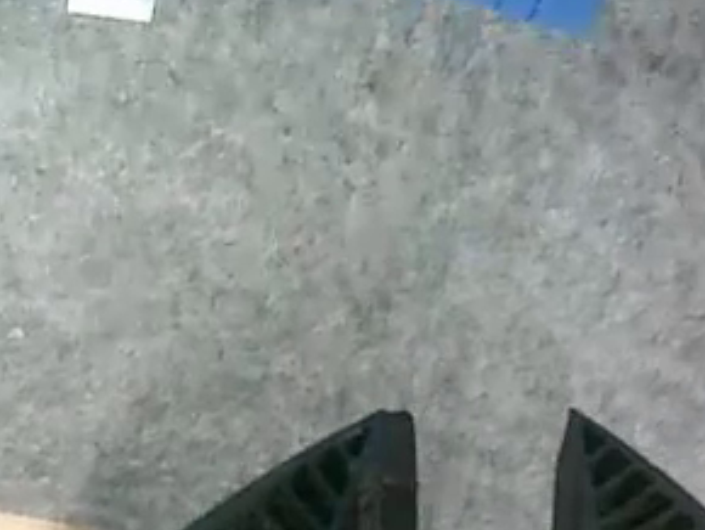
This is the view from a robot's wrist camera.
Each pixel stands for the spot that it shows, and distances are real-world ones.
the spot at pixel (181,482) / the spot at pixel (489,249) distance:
0.083 metres
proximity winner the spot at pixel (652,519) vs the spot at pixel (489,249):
The spot at pixel (652,519)
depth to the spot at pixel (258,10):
0.211 metres
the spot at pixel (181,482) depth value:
0.240 metres
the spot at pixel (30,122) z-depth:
0.219 metres
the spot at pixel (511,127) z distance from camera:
0.216 metres
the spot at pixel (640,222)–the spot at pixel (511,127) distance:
0.033 metres
